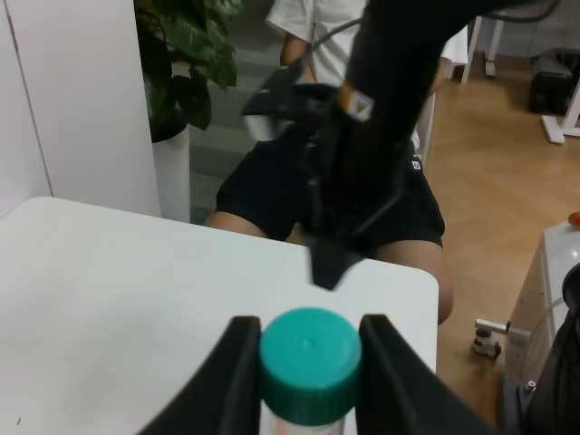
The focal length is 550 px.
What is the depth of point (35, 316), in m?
0.589
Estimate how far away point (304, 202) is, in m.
1.123
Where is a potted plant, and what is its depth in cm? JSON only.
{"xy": [184, 32], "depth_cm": 116.3}
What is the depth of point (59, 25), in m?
0.725
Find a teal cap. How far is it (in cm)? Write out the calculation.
Position in the image: (311, 351)
Endpoints: (261, 367), (359, 367)
Size in pixels = 359 - 261 = 98 px
Real size ~ 1.8 cm
Distance = focal length * real size / size in pixels = 550 * 1.8 / 98 = 10.1 cm
